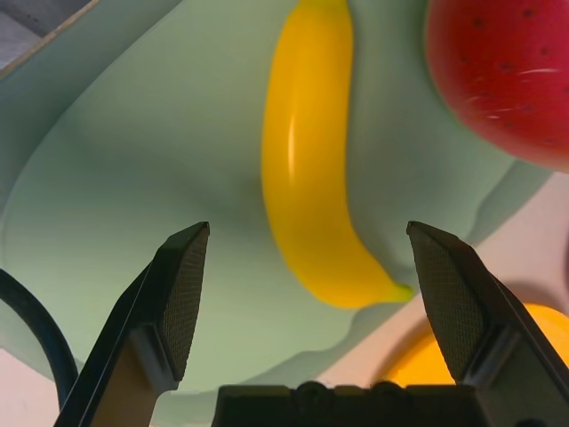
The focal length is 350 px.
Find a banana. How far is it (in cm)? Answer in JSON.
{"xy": [305, 120], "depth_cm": 14.3}
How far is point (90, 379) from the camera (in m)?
0.07
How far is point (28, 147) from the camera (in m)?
0.14
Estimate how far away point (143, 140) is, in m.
0.15
